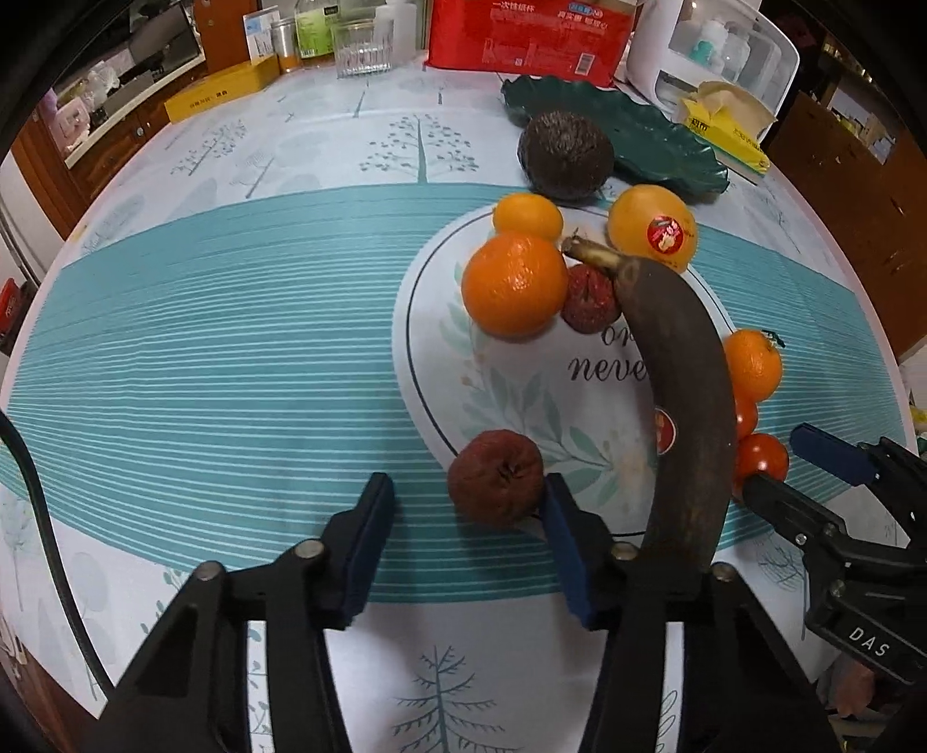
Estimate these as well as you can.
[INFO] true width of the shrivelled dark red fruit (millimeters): 31
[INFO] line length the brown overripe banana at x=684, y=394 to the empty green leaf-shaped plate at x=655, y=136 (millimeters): 360
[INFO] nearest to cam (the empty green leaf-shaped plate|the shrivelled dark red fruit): shrivelled dark red fruit
